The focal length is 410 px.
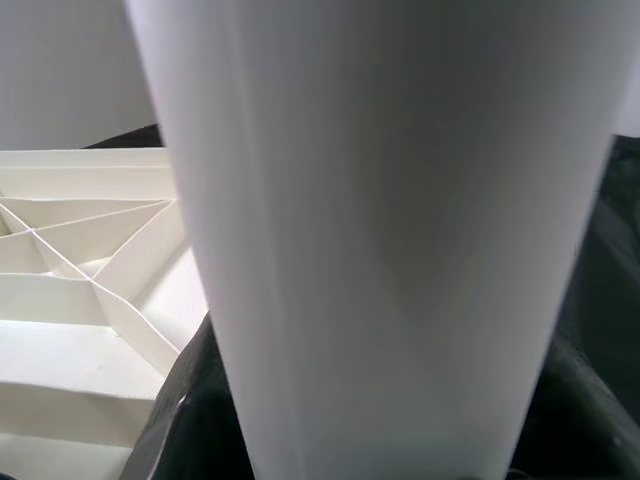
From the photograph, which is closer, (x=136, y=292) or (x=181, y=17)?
(x=181, y=17)

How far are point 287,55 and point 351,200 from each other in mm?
16

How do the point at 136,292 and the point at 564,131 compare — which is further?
the point at 136,292

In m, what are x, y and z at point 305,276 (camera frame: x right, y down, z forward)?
(-0.002, 0.005, 0.047)

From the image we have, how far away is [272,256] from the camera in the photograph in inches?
1.86

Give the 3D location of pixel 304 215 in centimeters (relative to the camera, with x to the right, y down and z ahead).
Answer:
(-0.2, -0.2, 4.4)

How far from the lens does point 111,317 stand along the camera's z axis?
256 mm

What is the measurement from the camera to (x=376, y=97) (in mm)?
39

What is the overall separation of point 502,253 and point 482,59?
0.071 feet

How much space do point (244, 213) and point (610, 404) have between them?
58 mm

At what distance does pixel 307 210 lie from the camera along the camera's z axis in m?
0.04

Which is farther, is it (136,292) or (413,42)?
(136,292)

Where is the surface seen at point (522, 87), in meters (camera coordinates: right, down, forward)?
(0.020, -0.014, 0.039)

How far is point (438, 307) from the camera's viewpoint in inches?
1.94

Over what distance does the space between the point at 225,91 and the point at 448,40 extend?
2.2cm

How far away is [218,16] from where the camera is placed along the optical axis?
0.124 feet

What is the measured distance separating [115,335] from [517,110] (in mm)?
278

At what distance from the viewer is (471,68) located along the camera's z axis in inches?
1.49

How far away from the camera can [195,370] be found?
0.06 metres

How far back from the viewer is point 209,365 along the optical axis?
62 mm
